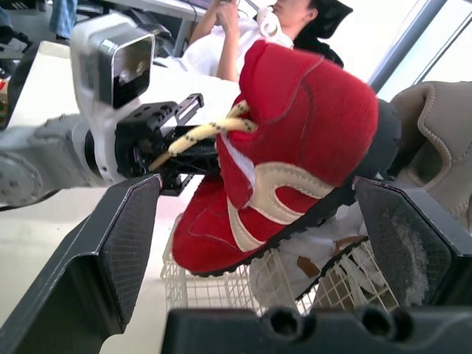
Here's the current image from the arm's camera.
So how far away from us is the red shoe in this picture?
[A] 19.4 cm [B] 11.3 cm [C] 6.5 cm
[B]
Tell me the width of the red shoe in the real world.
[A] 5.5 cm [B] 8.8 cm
[A]
